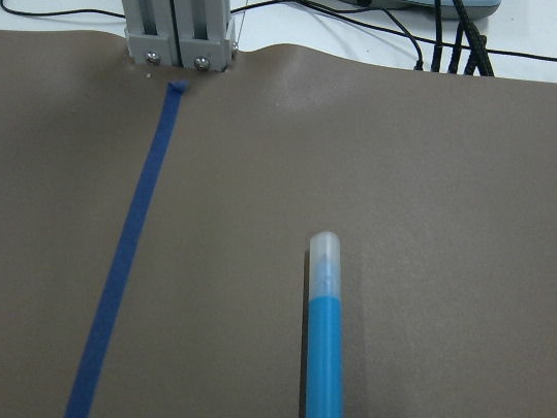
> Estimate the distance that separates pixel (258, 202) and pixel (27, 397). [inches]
5.7 inches
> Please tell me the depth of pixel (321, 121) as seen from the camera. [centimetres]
30.8 centimetres
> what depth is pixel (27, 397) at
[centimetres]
20.0 centimetres
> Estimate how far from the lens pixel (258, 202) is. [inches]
10.5 inches
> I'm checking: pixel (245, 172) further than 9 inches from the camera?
Yes
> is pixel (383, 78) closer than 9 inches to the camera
No
